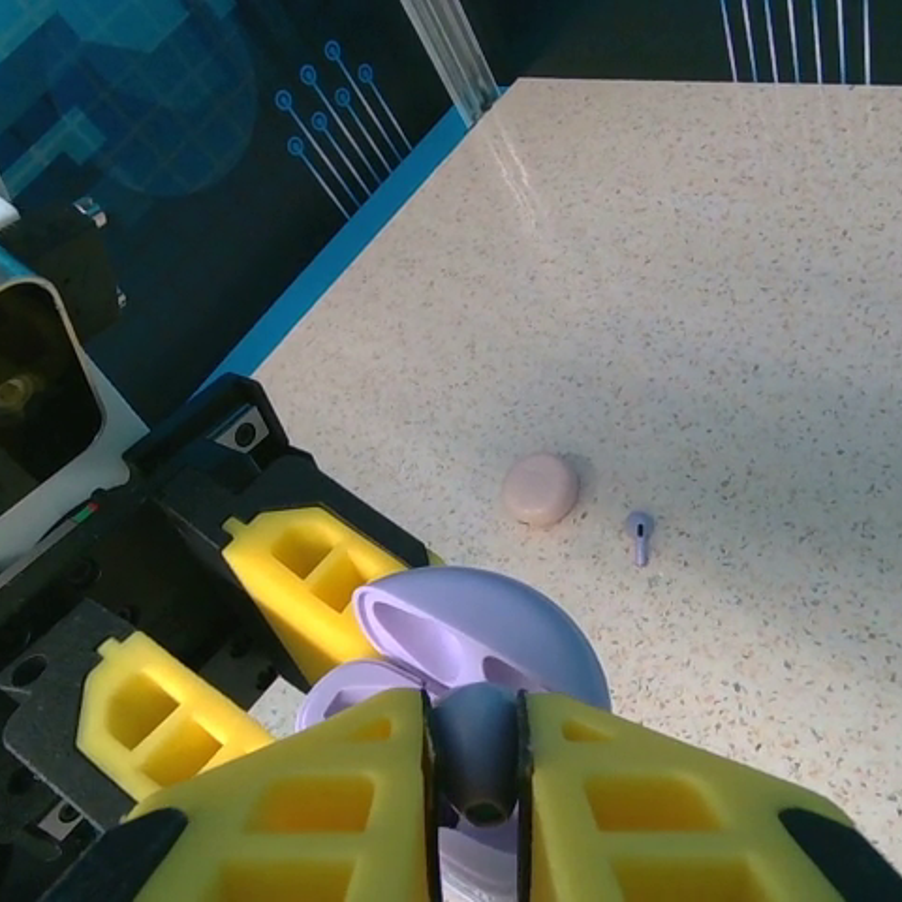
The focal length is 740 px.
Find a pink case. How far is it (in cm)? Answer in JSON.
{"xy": [540, 489], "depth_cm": 45.8}
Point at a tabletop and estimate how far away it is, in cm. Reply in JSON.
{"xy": [803, 282], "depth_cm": 47.9}
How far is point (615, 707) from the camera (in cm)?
38.3
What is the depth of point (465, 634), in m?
0.107
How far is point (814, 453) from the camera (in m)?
0.411
